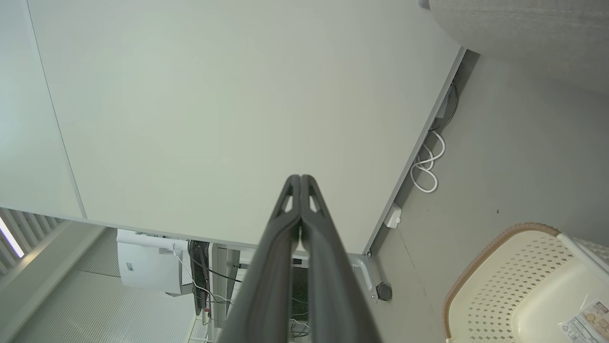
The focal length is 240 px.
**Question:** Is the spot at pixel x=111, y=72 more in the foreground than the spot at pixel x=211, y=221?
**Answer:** yes

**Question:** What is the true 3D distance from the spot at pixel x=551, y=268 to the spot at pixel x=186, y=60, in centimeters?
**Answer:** 91.0 cm

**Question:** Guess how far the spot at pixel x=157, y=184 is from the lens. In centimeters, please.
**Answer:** 82.5 cm

